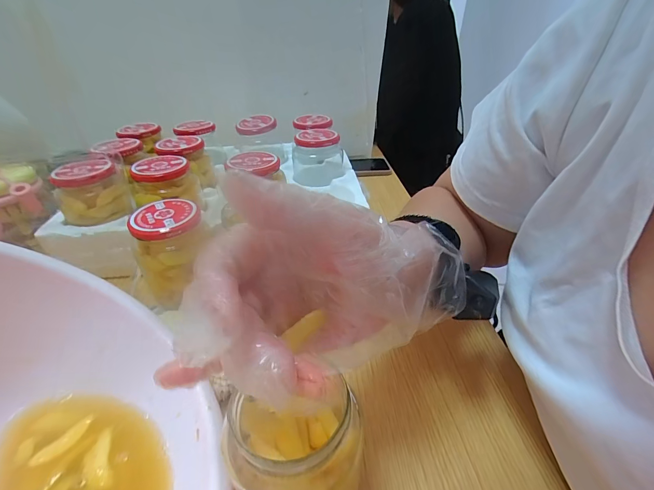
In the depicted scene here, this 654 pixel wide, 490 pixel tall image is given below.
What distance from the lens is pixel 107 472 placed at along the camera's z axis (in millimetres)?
220

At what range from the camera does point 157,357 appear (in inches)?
9.93

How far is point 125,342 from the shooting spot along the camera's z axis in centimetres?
26.1

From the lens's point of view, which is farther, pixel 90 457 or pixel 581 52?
pixel 90 457

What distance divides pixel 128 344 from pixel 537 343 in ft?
1.017

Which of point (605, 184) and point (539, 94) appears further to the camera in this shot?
point (539, 94)

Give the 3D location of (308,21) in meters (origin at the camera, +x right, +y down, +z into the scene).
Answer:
(-0.028, -0.338, 0.488)

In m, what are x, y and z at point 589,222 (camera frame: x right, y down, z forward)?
(0.156, -0.013, 0.192)

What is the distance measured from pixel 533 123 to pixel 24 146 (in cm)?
72.7

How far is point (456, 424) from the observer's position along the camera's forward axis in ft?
0.913

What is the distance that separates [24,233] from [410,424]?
1.925 ft

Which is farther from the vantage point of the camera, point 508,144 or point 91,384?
point 91,384

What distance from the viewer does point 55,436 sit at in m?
0.239

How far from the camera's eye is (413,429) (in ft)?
0.906

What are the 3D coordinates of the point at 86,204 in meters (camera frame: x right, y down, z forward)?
(-0.300, -0.050, 0.403)

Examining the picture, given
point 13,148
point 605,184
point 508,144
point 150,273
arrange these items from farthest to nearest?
point 13,148, point 150,273, point 508,144, point 605,184

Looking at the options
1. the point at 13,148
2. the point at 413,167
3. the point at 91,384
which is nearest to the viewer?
the point at 91,384

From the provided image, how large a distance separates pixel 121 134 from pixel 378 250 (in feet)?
1.866

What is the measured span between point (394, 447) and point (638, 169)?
0.249 metres

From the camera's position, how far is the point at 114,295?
0.259 meters

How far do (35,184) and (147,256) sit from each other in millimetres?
285

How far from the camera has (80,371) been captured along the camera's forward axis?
0.259 metres

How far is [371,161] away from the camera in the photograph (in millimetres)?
765
